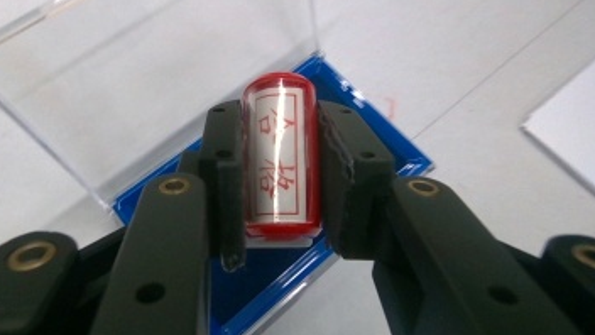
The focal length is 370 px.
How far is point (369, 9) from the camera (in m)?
0.231
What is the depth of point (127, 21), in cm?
22.8
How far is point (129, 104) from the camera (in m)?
0.207
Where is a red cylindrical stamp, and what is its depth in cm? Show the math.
Pixel: (279, 107)
Endpoints: (278, 73), (283, 239)
Size in pixels = sqrt((283 - 278)^2 + (239 - 73)^2) = 166 px
Actual size: about 4.7 cm
Distance from the camera = focal length * actual size / size in pixels = 370 * 4.7 / 166 = 10.5 cm
